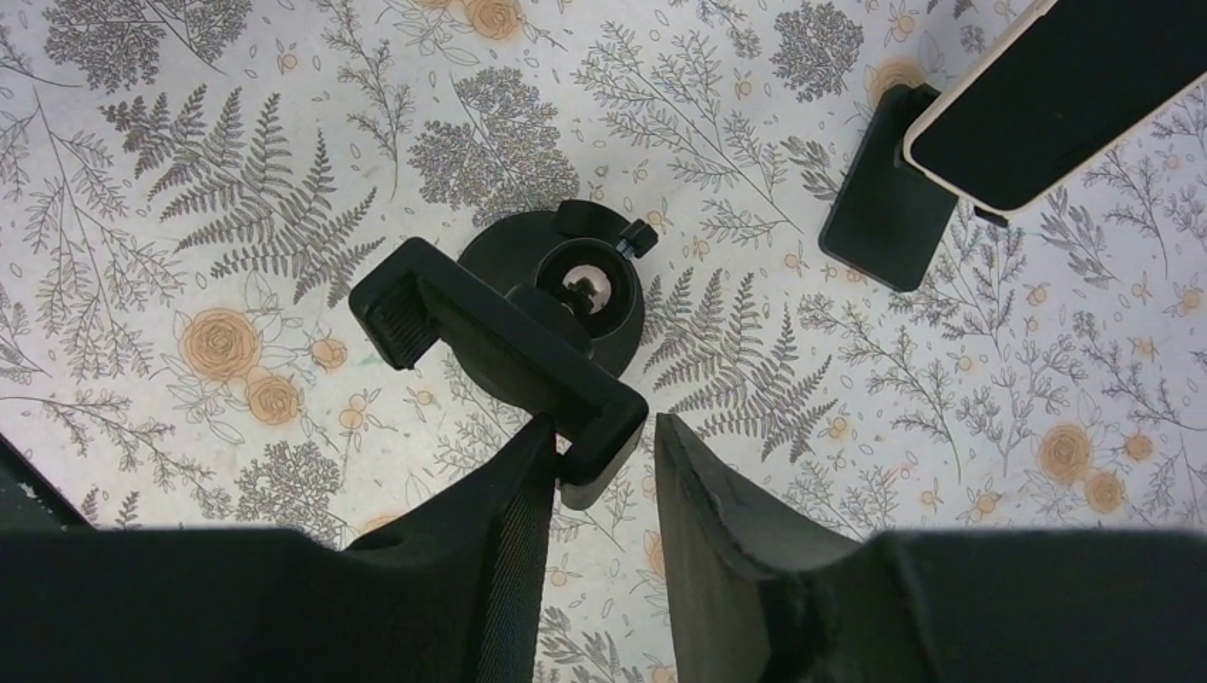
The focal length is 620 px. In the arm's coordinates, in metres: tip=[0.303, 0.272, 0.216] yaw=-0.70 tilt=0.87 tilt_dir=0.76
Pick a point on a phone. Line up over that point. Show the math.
Phone: pixel (1095, 60)
Going straight down, the gripper lands at: (606, 424)
Offset right in the picture: about 0.219 m
Offset up in the picture: about 0.137 m
Picture right, in the arm's axes = (cos(yaw), sin(yaw)) = (cos(-0.70), sin(-0.70)) = (0.765, -0.644)
Picture up, in the arm's axes = (-sin(yaw), cos(yaw)) = (0.644, 0.765)
Move = offset right * picture right + offset up * picture up = 0.219 * (0.765, -0.644) + 0.137 * (0.644, 0.765) = (0.256, -0.036) m
Target = tip + move = (0.303, 0.272) + (0.256, -0.036) = (0.559, 0.236) m
Distance to move = sqrt(0.256^2 + (-0.036)^2) = 0.259 m
Lined up before moving (within 0.02 m)? 0.259 >= 0.02, so no
